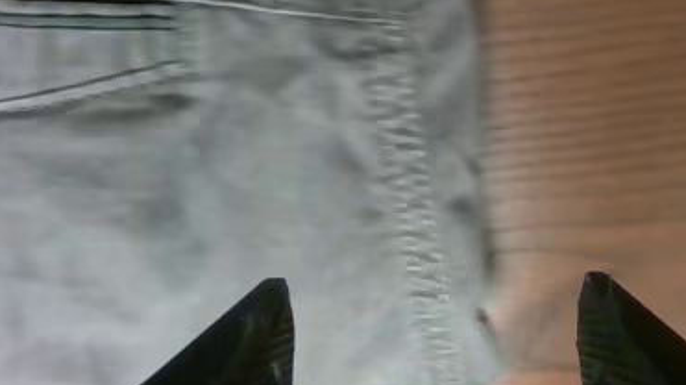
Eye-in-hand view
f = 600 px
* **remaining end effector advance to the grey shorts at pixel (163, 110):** 8.8 cm.
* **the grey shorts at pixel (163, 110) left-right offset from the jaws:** 8.0 cm left.
